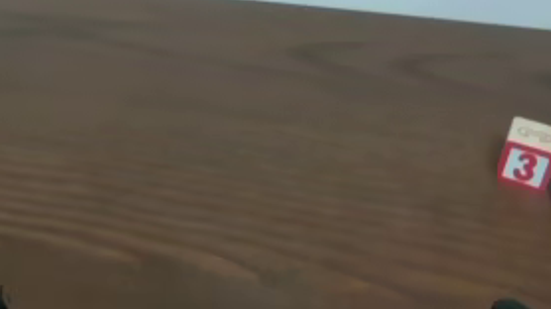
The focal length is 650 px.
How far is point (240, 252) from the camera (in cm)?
33.5
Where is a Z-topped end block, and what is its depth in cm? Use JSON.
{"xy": [532, 149], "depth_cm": 37.7}
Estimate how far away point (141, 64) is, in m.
0.503
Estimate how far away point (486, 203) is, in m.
0.376
